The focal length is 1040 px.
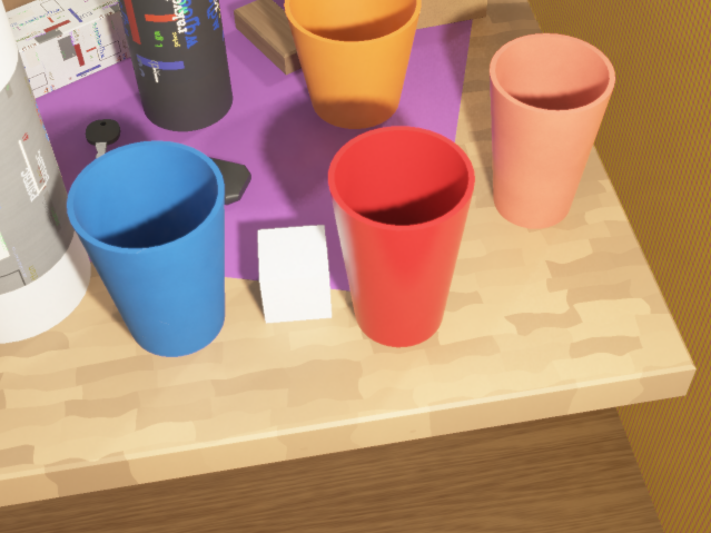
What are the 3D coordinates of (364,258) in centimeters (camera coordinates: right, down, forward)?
(0.4, -0.4, 50.5)

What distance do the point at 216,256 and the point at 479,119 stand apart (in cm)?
23.9

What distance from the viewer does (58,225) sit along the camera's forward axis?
54.7cm

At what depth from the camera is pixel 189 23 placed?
61.9cm

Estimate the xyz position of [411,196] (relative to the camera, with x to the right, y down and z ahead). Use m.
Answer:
(0.029, -0.037, 0.548)

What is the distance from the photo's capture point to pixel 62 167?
66.0cm

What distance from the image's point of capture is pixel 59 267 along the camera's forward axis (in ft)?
1.836

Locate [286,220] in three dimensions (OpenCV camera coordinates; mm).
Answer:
(-41, -27, 626)

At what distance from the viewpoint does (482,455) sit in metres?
1.587

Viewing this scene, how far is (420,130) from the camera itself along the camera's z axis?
519mm

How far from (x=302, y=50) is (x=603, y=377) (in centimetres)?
26.7

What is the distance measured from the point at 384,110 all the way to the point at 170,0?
0.152 metres

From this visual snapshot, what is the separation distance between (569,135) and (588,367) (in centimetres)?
12.4

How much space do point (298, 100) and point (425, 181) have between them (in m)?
0.187

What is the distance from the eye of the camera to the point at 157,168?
0.538m

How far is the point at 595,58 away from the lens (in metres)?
0.569

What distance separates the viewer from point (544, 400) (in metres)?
0.551
